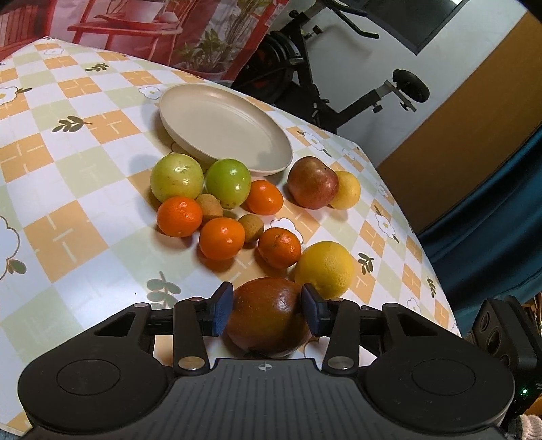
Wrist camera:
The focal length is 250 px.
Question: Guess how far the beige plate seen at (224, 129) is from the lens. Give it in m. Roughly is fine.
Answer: 0.33 metres

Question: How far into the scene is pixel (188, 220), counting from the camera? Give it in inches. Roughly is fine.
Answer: 7 inches

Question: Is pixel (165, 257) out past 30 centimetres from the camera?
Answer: no

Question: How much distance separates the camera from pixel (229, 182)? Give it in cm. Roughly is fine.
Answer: 23 centimetres

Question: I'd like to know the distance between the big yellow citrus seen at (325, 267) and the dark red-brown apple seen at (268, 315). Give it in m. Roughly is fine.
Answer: 0.09 metres

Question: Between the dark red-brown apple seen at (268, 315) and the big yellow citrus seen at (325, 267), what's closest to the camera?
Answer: the dark red-brown apple

